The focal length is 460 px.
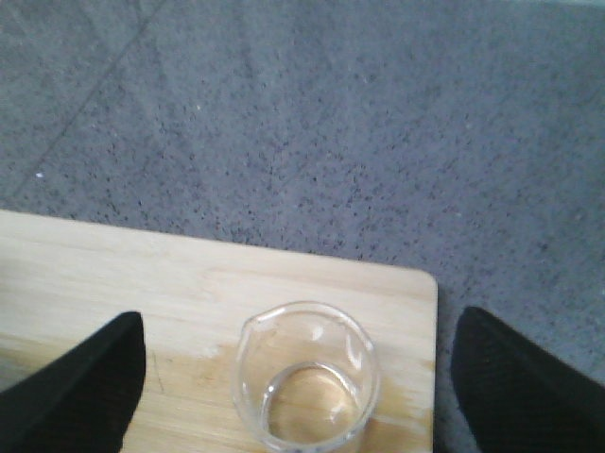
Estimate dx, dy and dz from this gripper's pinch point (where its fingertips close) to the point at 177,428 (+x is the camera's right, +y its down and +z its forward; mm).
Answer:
(-55, 58, 81)

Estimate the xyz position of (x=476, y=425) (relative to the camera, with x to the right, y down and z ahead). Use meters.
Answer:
(0.039, 0.047, 0.105)

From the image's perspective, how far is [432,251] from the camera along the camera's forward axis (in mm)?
267

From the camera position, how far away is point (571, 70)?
36.3 cm

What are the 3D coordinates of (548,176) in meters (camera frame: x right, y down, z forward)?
(0.155, -0.026, 0.298)

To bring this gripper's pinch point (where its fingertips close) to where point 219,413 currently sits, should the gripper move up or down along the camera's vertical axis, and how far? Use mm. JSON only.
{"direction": "down", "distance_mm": 53}

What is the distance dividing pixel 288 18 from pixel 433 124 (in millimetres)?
184

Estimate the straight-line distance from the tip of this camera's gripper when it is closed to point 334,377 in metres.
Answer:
0.10

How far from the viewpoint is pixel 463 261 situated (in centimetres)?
26.2

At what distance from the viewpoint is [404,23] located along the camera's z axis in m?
0.41

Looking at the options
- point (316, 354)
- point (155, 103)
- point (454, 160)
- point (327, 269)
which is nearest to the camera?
point (316, 354)

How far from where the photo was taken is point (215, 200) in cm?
29.8

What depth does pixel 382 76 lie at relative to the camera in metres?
0.37

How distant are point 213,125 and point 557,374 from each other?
0.981 ft

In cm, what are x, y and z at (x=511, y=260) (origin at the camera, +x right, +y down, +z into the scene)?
(11.5, 2.4, 26.1)

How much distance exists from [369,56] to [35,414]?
0.37 m

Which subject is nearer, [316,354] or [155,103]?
[316,354]

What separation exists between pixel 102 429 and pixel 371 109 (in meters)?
0.30

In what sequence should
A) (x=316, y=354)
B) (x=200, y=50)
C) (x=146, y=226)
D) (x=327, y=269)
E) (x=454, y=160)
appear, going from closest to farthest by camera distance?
1. (x=316, y=354)
2. (x=327, y=269)
3. (x=146, y=226)
4. (x=454, y=160)
5. (x=200, y=50)

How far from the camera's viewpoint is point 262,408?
199 millimetres

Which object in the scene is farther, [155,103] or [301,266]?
[155,103]

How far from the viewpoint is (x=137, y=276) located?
245mm

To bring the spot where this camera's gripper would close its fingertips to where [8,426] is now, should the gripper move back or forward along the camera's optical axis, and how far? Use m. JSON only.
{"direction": "back", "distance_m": 0.049}

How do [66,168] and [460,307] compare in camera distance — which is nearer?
[460,307]

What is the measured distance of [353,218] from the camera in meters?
0.28

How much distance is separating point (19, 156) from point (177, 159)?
0.376 feet

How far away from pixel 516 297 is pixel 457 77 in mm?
191
